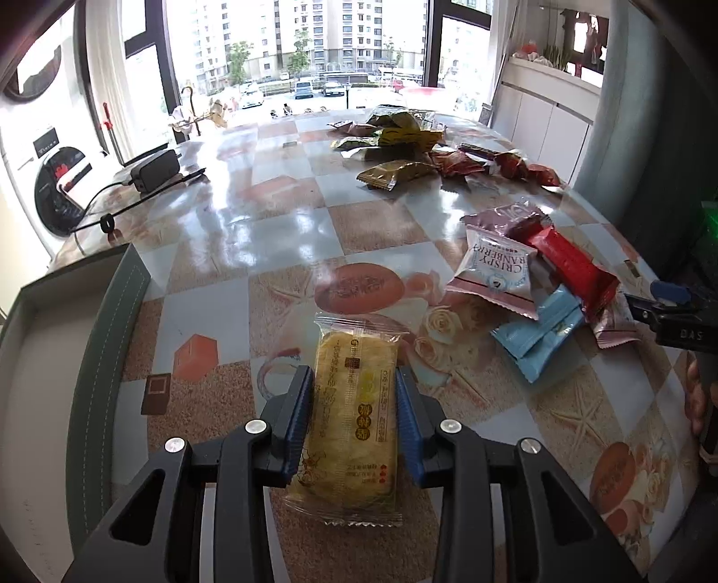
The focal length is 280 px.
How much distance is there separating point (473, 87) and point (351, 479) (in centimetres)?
231.2

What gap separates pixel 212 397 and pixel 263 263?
0.095 m

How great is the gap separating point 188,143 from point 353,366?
0.544 metres

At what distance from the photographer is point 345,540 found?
8.1cm

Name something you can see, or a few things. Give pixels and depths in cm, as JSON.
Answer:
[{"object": "yellow snack packet", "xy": [354, 449], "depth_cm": 9.4}, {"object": "red packet", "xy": [569, 265], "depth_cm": 14.9}, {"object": "black power adapter", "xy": [155, 169], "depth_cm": 26.7}, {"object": "white cranberry packet", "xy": [497, 269], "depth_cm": 14.6}, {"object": "patterned table", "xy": [278, 224], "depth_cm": 20.4}, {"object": "light blue packet", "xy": [539, 332], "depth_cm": 12.5}]

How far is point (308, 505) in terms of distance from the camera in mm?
83

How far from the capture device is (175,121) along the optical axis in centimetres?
101.9

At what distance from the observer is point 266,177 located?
0.851ft

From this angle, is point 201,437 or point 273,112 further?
point 273,112

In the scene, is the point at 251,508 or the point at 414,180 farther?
the point at 414,180

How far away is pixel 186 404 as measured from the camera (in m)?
0.115

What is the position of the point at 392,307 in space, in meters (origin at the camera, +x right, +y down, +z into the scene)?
(0.022, 0.001, 0.153)

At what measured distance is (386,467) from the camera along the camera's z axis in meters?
0.090

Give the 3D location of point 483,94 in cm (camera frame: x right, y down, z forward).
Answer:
(93.5, -150.4, 136.1)

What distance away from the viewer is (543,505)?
4.1 cm

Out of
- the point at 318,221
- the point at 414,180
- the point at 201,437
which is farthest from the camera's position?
the point at 414,180

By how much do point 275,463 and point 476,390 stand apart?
0.100 m

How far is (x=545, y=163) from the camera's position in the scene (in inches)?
46.62
